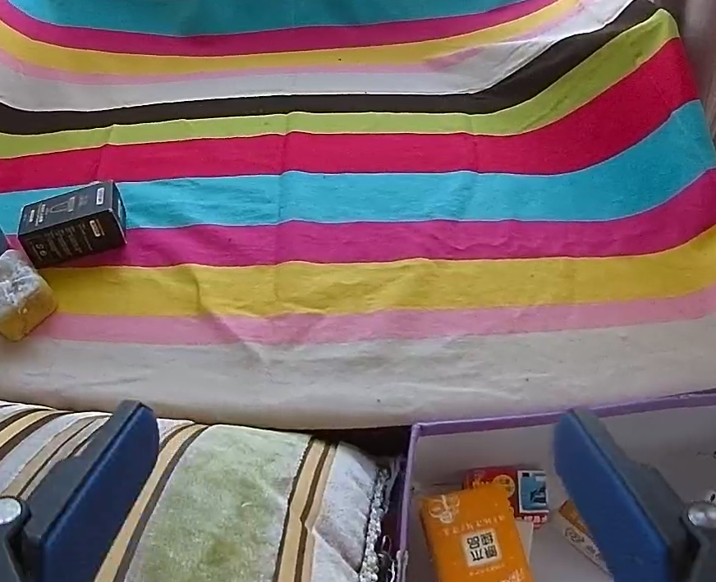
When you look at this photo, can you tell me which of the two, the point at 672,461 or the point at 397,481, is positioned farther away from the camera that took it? the point at 672,461
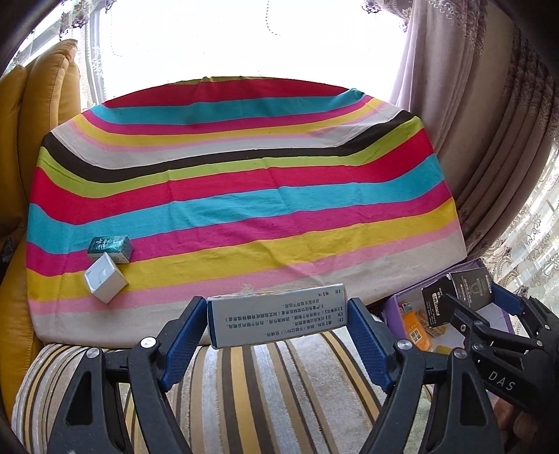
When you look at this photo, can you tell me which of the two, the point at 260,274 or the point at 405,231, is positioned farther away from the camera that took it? the point at 405,231
